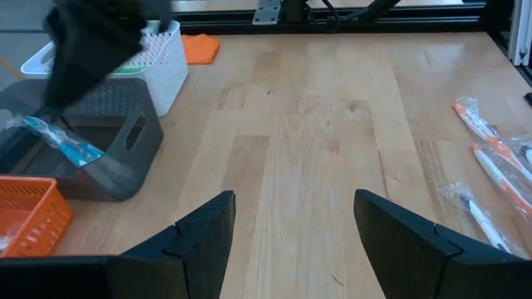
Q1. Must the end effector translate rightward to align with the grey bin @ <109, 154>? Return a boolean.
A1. False

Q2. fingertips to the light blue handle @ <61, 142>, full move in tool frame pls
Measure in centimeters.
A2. The TCP reaches the light blue handle @ <61, 142> after a tool-frame translation of 28.3 centimeters left, 5.3 centimeters down and 23.7 centimeters forward.

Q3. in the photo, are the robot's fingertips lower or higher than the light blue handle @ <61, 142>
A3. In the photo, the robot's fingertips appear lower than the light blue handle @ <61, 142>.

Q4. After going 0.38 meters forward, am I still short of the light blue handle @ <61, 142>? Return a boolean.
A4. False

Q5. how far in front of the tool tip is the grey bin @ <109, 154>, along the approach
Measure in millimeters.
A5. Still 153 millimeters.

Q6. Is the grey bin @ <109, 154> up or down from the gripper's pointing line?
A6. For pointing at the grey bin @ <109, 154>, the required vertical shift in gripper coordinates is down.

